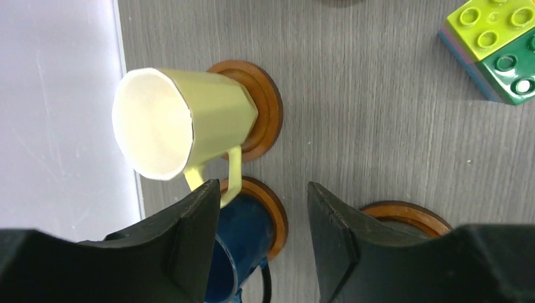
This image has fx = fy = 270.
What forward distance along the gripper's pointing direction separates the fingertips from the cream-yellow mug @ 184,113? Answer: 0.053 meters in the pointing direction.
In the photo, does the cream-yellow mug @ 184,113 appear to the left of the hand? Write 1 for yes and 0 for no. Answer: 1
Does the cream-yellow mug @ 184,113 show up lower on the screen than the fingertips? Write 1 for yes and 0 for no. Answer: 0.
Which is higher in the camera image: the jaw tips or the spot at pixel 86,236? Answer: The jaw tips are higher in the camera image.
